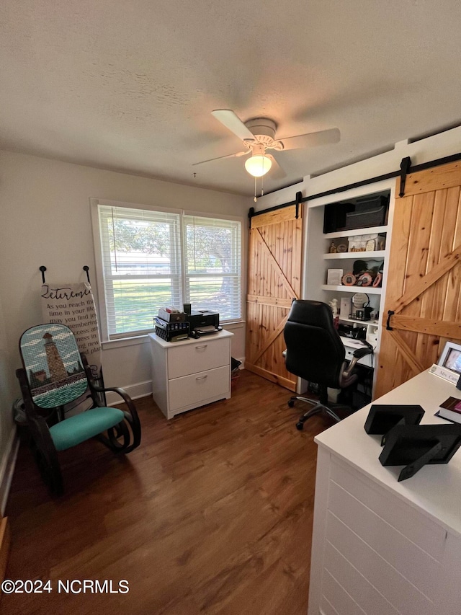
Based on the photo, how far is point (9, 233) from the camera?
2.13m

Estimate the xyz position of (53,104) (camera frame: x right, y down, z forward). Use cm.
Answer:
(-105, -120, 148)

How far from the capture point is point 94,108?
59.6 inches

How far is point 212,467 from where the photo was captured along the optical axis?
1875 mm

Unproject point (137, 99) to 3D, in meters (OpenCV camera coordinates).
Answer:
(-0.53, -1.19, 1.43)

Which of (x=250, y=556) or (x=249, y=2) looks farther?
(x=250, y=556)

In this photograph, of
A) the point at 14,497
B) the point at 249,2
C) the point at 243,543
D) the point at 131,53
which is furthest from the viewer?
the point at 14,497

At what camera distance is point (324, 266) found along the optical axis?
289 centimetres

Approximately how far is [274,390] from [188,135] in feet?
8.86

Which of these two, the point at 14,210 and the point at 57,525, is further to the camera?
the point at 14,210

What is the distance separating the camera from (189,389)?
2.56 meters

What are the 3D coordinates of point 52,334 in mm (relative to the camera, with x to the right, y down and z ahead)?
(-1498, 231, 2107)

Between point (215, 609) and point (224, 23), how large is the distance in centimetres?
244

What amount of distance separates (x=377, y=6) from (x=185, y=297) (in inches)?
104

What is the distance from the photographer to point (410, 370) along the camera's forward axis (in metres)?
2.00

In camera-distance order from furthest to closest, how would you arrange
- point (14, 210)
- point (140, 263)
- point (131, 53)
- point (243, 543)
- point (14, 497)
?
point (140, 263)
point (14, 210)
point (14, 497)
point (243, 543)
point (131, 53)

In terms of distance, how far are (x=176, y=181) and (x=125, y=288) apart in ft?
4.39

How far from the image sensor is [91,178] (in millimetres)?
2434

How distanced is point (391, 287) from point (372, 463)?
1643 mm

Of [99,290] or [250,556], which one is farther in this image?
[99,290]

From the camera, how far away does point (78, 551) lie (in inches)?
52.0

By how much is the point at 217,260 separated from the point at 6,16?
2.49 m

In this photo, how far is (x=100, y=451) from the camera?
2049mm
